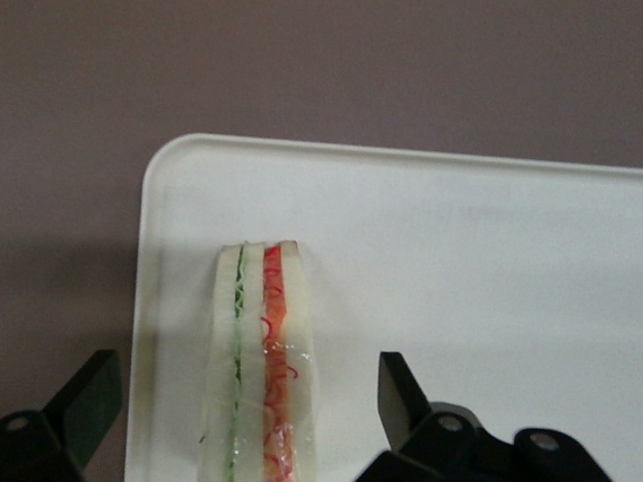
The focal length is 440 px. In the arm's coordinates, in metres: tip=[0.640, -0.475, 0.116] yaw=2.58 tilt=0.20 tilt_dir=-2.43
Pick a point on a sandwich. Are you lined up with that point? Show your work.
Sandwich: pixel (266, 380)
Going straight down, the gripper lands at: (254, 322)
Offset right in the image ≈ 0.005 m
Offset up in the image ≈ -0.023 m
Image right, in the arm's axes = (cos(yaw), sin(yaw)) = (cos(2.58), sin(2.58)) = (-0.846, 0.533)
Image up, in the arm's axes = (-sin(yaw), cos(yaw)) = (-0.533, -0.846)
Move = offset right · image right + offset up · image up = 0.005 · (-0.846, 0.533) + (-0.023) · (-0.533, -0.846) = (0.008, 0.022) m
Target = tip + move = (0.640, -0.475) + (0.008, 0.022) = (0.648, -0.453) m
Distance to move = √(0.008² + 0.022²) = 0.023 m
Lined up (within 0.02 m)? 0.023 ≥ 0.02, so no
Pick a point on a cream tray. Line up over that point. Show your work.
Cream tray: pixel (463, 256)
Going straight down, the gripper lands at: (254, 322)
Offset right in the image ≈ 0.136 m
Offset up in the image ≈ 0.026 m
Image right, in the arm's axes = (cos(yaw), sin(yaw)) = (cos(2.58), sin(2.58)) = (-0.846, 0.533)
Image up, in the arm's axes = (-sin(yaw), cos(yaw)) = (-0.533, -0.846)
Move = offset right · image right + offset up · image up = 0.136 · (-0.846, 0.533) + 0.026 · (-0.533, -0.846) = (-0.129, 0.050) m
Target = tip + move = (0.640, -0.475) + (-0.129, 0.050) = (0.511, -0.425) m
Distance to move = √((-0.129)² + 0.050²) = 0.138 m
Lined up already (within 0.02 m)? 0.138 ≥ 0.02, so no
